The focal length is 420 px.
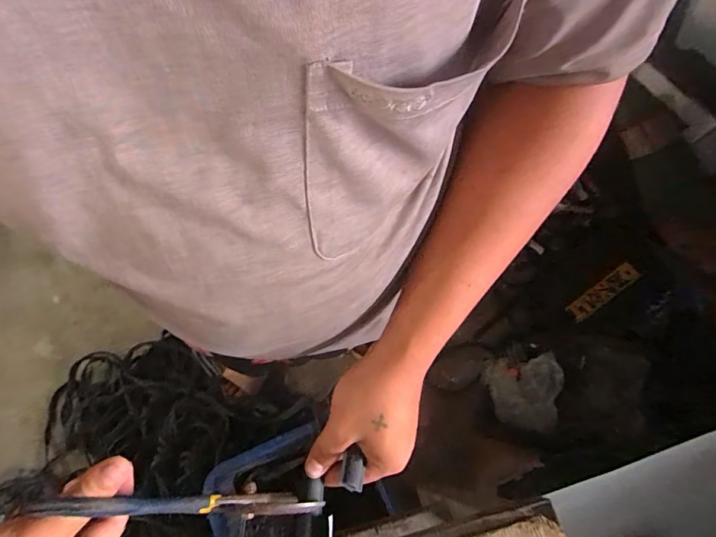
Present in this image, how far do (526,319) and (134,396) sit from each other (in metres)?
1.16

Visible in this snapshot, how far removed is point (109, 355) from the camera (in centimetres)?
120.4

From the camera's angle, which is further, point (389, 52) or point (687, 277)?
point (687, 277)

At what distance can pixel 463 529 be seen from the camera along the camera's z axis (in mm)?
363

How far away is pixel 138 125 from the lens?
0.517ft

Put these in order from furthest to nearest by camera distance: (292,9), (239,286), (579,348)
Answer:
(579,348), (239,286), (292,9)

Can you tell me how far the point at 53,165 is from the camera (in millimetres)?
163

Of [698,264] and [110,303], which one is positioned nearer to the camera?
[698,264]

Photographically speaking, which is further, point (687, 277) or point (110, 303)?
point (110, 303)

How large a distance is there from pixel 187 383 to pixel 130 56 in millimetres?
1152

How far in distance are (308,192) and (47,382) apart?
1436 millimetres

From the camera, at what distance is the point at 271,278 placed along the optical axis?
0.23 meters

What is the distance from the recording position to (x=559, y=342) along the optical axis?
1.23 m

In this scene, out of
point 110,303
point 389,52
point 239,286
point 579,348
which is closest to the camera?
point 389,52

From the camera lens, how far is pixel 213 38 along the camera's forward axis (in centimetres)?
13.2

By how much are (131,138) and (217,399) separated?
3.536 feet

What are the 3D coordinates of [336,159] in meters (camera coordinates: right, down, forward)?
(-0.010, -0.048, 0.186)

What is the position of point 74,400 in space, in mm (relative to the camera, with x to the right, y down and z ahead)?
(-794, 371, 1152)

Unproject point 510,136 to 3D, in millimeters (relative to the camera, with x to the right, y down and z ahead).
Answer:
(99, -87, 284)

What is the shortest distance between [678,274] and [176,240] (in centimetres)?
125.0

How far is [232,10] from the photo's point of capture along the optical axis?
0.412 feet

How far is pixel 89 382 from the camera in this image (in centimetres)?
116.5

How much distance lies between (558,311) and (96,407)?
4.388 ft
